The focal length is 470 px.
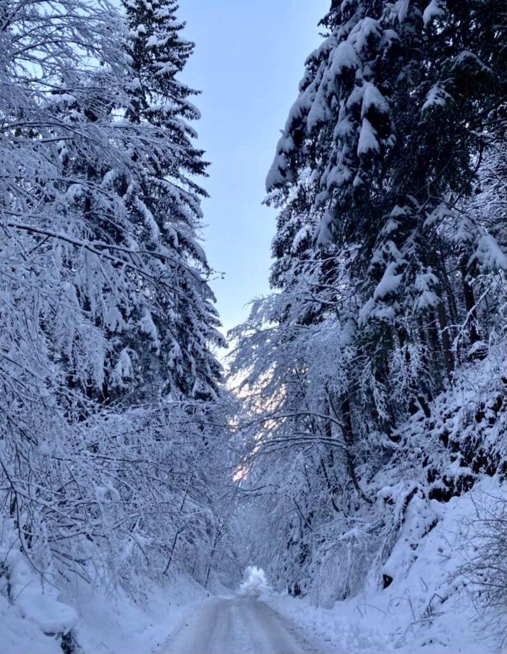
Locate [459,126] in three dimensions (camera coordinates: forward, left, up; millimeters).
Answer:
(6727, -2929, 2852)

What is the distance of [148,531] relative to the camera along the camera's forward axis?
9586mm

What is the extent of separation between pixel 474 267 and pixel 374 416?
763cm

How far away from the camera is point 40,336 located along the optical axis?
14.3 ft

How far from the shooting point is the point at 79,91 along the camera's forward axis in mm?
5246

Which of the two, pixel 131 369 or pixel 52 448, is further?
pixel 131 369

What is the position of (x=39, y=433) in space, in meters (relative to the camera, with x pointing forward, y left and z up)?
(3.75, 1.70, -0.85)

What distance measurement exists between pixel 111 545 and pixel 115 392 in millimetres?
10403

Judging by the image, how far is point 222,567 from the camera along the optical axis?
26.8 meters

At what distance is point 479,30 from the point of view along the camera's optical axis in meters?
6.12

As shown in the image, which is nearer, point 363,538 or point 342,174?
point 342,174

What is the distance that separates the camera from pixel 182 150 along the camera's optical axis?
228 inches

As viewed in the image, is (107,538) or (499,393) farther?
(499,393)

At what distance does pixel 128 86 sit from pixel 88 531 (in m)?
5.06

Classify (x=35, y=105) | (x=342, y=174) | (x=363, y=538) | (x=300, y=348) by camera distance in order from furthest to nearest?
1. (x=300, y=348)
2. (x=363, y=538)
3. (x=342, y=174)
4. (x=35, y=105)

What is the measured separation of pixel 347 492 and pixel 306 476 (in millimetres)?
1165

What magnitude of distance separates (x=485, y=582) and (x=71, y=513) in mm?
5238

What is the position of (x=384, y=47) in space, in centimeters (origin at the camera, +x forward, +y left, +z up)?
(660, -182, 389)

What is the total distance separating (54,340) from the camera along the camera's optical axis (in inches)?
203

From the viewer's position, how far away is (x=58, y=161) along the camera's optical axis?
5242 millimetres

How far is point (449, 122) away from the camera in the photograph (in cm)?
656

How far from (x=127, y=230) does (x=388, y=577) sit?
7318 mm

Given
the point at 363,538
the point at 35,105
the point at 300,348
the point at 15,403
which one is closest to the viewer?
the point at 15,403
